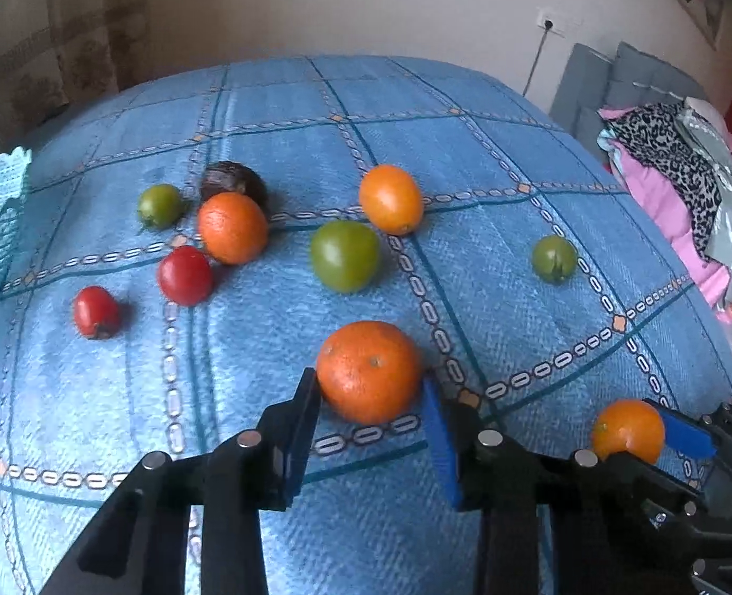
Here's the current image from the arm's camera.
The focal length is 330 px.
farther object (the lone green fruit at (553, 259) | the large green fruit at (344, 255)) = the lone green fruit
the small green fruit at (160, 205) camera depth = 0.16 meters
front-most of the dark brown fruit at (233, 182), pixel (352, 155) = the dark brown fruit at (233, 182)
